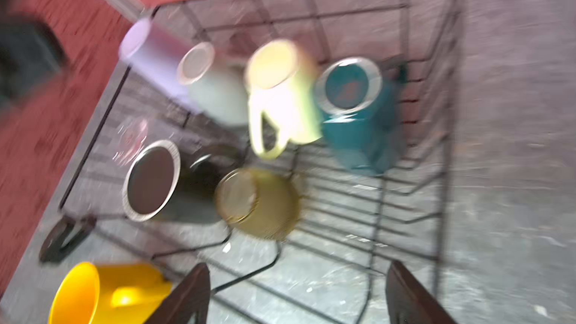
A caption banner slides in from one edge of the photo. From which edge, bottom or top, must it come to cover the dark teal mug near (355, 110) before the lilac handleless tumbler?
Bottom.
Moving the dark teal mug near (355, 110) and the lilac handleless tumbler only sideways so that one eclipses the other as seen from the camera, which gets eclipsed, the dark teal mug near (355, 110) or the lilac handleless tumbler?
The lilac handleless tumbler.
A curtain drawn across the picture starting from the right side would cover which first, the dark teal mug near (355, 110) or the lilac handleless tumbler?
The dark teal mug.
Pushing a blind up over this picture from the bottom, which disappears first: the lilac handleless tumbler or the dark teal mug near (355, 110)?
The dark teal mug.
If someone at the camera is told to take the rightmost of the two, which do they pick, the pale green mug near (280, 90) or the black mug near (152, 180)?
The pale green mug.
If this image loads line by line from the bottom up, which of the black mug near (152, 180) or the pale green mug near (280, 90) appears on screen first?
The black mug.
